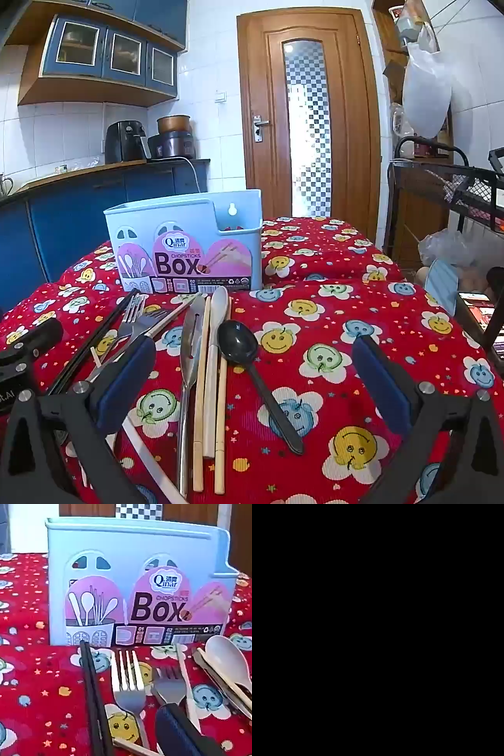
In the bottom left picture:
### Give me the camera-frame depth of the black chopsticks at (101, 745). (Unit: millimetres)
The camera is 159 mm from the black chopsticks at (101, 745).

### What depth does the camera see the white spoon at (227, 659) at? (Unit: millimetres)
That's 246 mm.

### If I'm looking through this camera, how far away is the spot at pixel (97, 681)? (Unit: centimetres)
Approximately 21.2 cm.

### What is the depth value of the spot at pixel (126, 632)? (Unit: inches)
10.4 in or so.

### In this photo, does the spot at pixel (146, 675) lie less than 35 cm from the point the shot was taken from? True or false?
true

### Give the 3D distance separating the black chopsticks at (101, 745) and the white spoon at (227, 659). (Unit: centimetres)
roughly 14.1 cm

